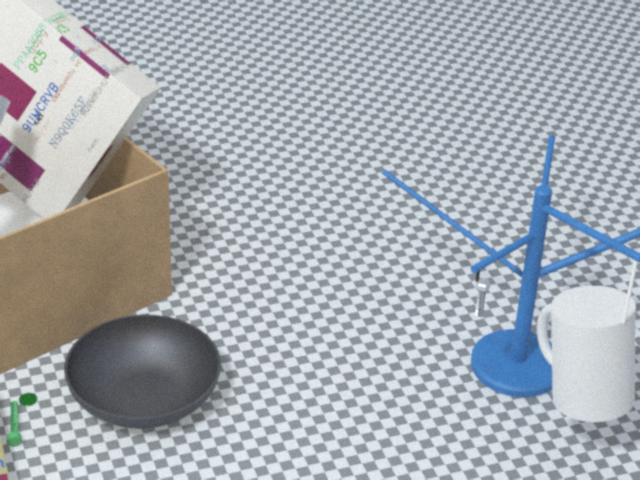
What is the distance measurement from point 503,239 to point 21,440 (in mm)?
632

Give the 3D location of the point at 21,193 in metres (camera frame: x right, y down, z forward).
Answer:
(-0.323, -0.050, 1.661)

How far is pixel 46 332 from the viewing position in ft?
5.32

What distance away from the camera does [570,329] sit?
1.43m

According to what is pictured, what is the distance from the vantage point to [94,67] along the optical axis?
5.217 ft

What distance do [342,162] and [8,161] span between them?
0.47 meters

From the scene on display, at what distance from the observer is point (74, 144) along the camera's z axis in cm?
162.5

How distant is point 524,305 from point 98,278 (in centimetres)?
45.0

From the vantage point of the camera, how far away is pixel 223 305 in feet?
5.61

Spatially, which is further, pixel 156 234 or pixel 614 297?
pixel 156 234

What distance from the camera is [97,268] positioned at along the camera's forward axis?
162.3 cm

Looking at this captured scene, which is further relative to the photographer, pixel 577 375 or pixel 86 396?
pixel 86 396

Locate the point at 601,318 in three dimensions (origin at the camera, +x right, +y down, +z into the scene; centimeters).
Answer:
(26.3, 7.3, 143.1)

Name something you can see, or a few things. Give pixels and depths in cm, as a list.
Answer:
- bolt [482,288]: 149.5 cm
- mug [590,352]: 143.1 cm

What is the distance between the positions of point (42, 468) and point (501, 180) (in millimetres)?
721

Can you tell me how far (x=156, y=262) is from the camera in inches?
66.07

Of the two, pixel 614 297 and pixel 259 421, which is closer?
pixel 614 297

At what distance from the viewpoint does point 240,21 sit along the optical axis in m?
2.23
